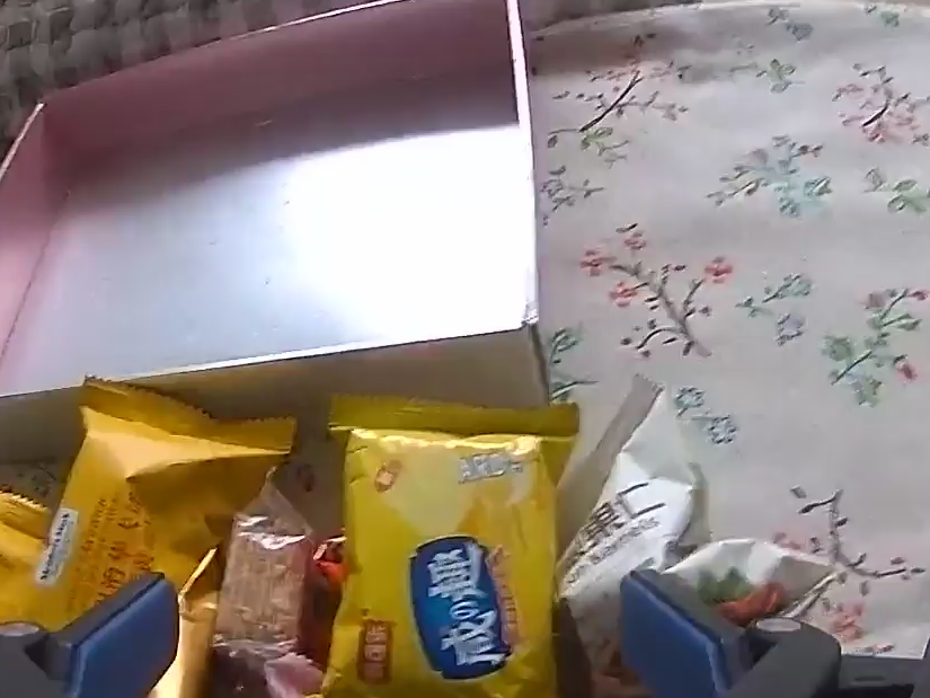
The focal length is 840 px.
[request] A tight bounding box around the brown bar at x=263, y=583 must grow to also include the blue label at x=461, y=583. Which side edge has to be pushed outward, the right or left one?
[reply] right
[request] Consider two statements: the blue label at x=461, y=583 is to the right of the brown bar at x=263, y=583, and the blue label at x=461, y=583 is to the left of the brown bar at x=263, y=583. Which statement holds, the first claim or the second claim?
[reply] the first claim
